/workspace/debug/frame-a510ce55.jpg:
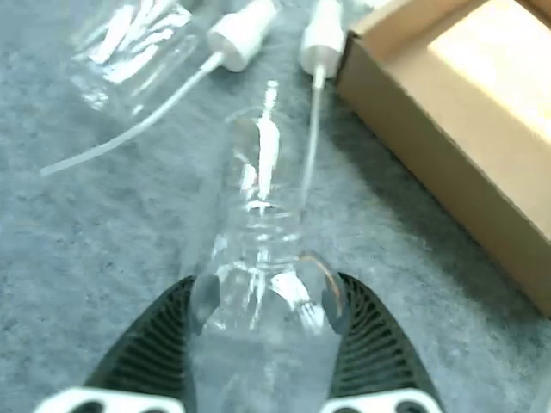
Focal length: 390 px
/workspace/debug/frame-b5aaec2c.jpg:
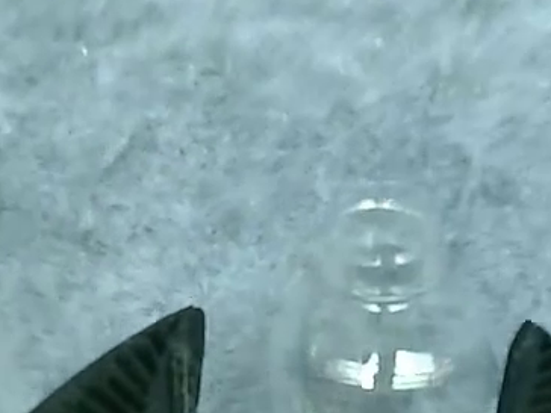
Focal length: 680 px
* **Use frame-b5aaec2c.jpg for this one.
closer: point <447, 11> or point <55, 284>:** point <447, 11>
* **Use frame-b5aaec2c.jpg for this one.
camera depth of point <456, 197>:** 13.3 centimeters
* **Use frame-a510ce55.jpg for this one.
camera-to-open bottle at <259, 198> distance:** 17.3 centimeters
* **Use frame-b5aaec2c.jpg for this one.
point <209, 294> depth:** 14.3 centimeters
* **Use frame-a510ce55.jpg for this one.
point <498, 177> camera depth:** 20.0 centimeters
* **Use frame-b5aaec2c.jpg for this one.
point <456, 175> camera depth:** 13.1 centimeters
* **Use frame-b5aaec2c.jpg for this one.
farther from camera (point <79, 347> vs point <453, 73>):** point <79, 347>
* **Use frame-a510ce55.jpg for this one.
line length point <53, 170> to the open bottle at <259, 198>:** 9.7 centimeters
